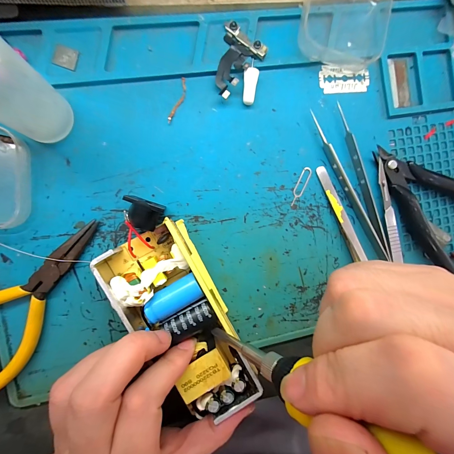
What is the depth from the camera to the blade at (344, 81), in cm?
18.5
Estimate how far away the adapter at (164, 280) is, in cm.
15.6
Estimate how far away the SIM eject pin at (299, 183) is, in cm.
18.2
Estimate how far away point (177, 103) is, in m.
0.165
